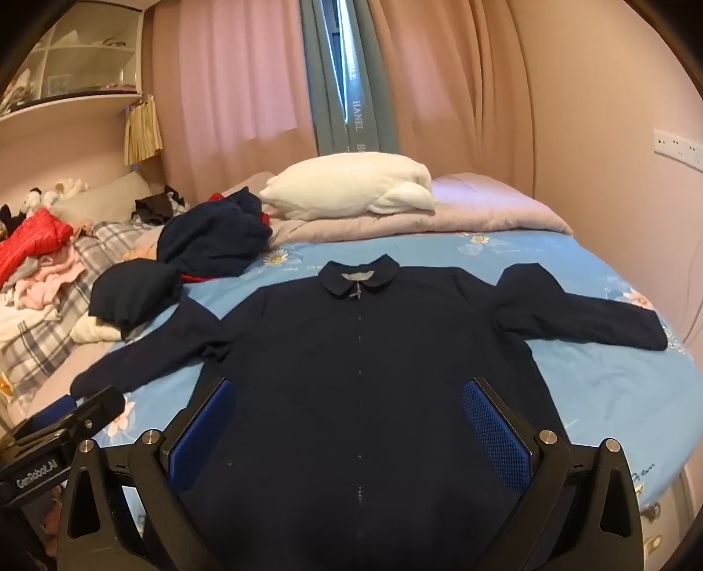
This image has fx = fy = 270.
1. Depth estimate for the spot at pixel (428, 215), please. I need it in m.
0.778 m
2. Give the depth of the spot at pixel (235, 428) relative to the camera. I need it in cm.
30.2 cm
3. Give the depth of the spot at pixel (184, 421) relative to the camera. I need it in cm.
7.6 cm
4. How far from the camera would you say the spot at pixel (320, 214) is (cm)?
80.9 cm
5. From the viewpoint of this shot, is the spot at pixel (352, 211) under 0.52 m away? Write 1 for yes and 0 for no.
0
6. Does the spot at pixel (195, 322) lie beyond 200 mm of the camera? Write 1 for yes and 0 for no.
1
